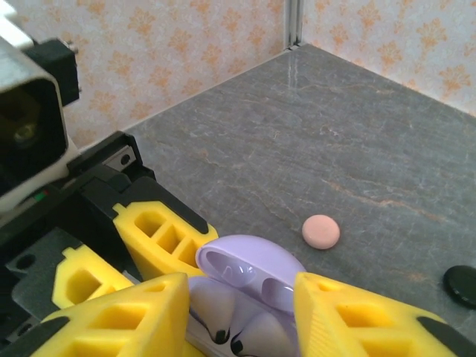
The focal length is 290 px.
Input: The black round disc at [462, 284] lands on which side, right or left, if the image is flipped side-to-side?
Output: left
Input: Suppose the pink round disc at [321, 231] and the open lid were shifted, keeping their distances from the camera, so it looked straight through both. Which would be in front, the open lid or the pink round disc at [321, 231]?
Output: the open lid
Input: If every pixel's x is replaced by image width minus x, does the black round disc at [462, 284] then sit to the right or left of the pink round disc at [321, 231]?
Output: left
Input: Sweeping right in the camera image, does the gripper travel toward or away from the pink round disc at [321, 231]?
Output: toward
